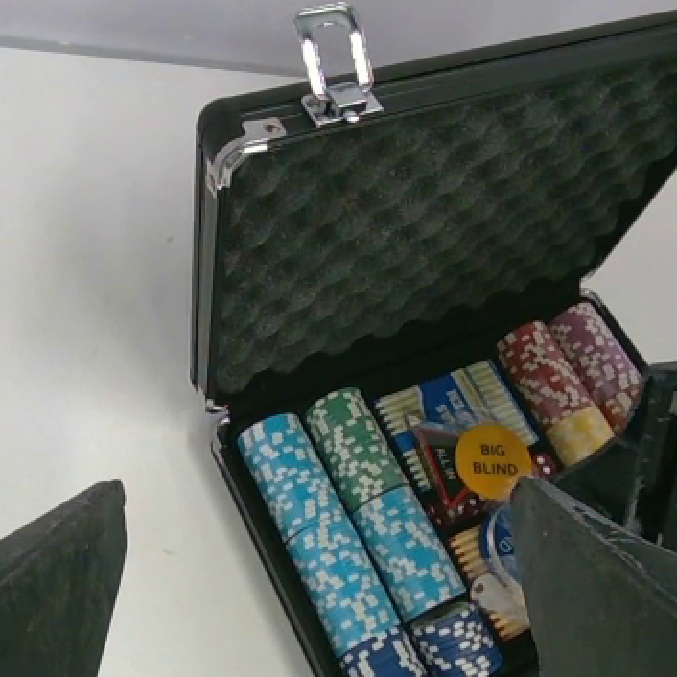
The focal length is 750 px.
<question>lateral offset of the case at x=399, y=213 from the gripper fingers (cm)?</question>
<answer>Right 3.8 cm</answer>
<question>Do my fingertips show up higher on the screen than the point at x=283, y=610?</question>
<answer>Yes</answer>
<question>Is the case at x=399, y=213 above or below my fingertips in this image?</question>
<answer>Above</answer>
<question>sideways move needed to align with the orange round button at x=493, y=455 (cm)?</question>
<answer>Right 10.4 cm</answer>
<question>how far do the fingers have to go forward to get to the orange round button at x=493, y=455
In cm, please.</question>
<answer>18.7 cm</answer>
